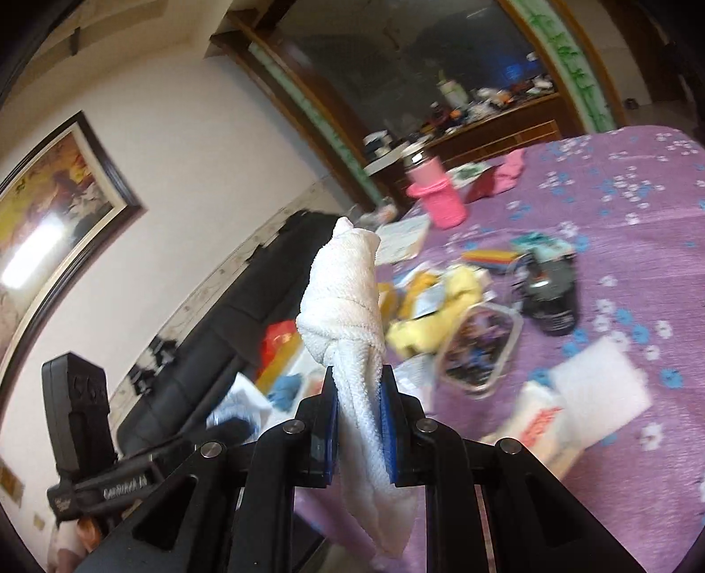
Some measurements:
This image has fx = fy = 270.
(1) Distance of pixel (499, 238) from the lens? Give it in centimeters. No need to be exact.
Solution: 43
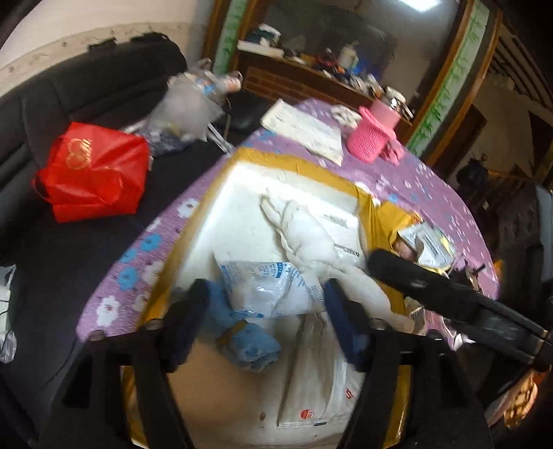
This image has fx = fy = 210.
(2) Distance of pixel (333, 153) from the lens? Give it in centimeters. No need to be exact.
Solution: 41
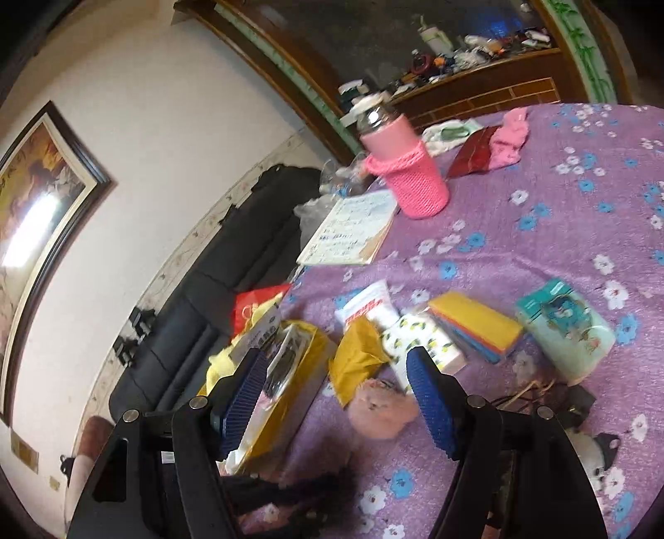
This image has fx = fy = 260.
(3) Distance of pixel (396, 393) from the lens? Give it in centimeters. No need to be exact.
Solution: 20
